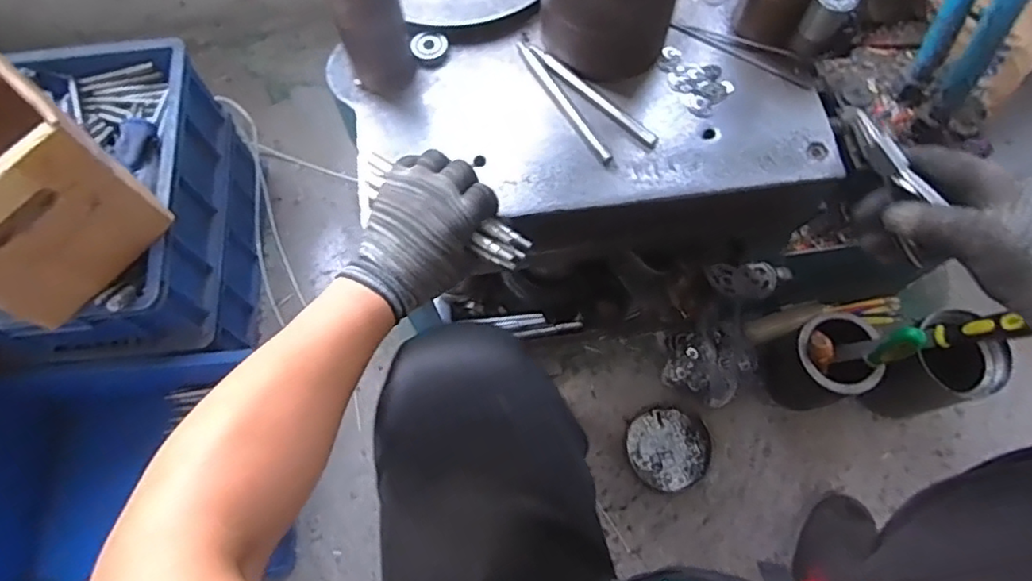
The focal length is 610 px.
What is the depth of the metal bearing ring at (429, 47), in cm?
63.1
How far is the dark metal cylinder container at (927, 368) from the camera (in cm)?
84.7
